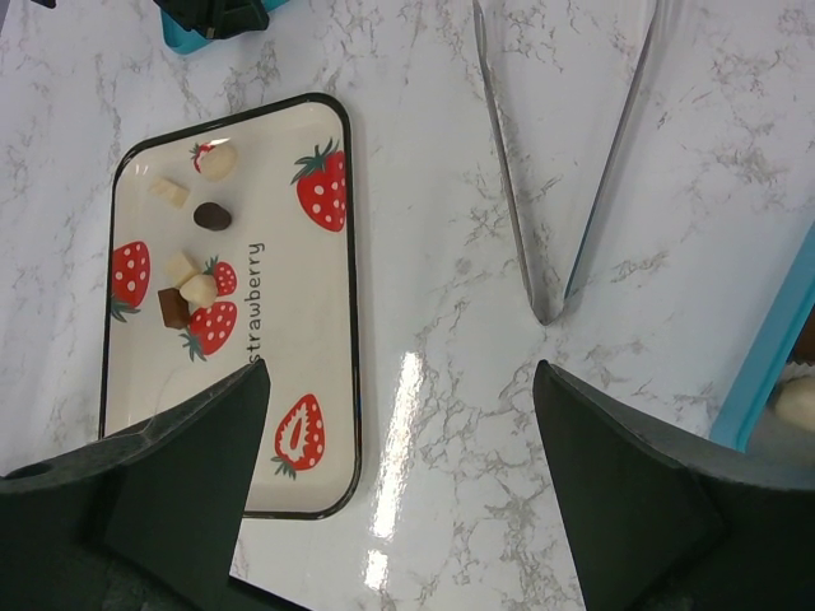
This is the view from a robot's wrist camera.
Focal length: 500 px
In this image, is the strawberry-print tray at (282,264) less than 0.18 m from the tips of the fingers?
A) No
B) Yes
A
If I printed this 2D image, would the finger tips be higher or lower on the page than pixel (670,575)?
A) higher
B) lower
A
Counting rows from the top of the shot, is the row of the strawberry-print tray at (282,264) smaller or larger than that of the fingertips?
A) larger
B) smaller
B
